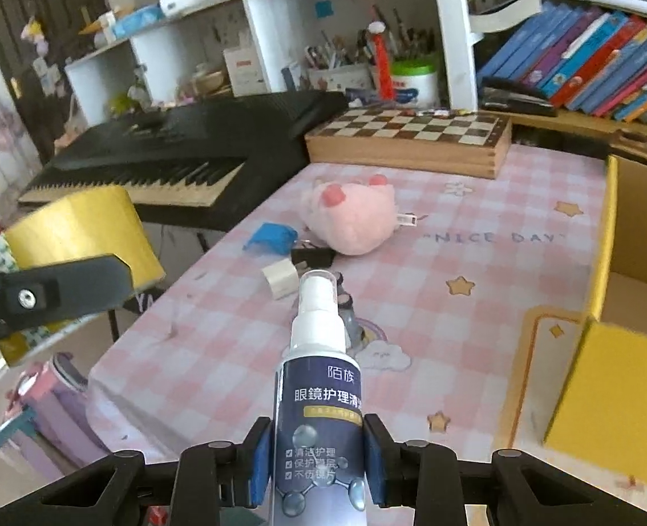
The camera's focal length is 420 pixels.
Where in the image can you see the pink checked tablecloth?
(488,282)
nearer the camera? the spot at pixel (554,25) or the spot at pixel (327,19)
the spot at pixel (554,25)
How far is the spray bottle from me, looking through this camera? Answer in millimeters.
115 millimetres
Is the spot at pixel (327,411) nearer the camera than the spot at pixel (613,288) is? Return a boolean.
true
